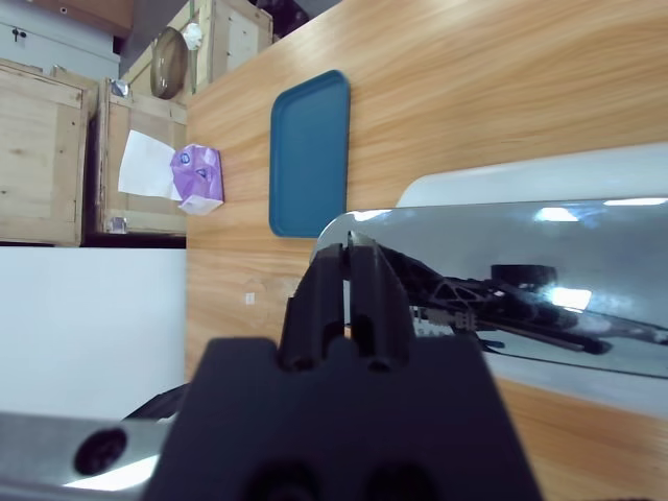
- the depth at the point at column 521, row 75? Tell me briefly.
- About 29.6 centimeters.
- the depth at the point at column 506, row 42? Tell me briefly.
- About 30.3 centimeters.
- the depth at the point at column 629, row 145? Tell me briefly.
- About 24.7 centimeters.
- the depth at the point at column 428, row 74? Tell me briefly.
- About 35.6 centimeters.
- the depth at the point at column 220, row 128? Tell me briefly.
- About 65.4 centimeters.
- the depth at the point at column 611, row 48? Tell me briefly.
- About 25.1 centimeters.
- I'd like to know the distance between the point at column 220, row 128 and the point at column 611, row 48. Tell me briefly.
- Looks like 63.9 centimeters.
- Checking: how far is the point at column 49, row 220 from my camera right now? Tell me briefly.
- Roughly 74.6 centimeters from the viewpoint.
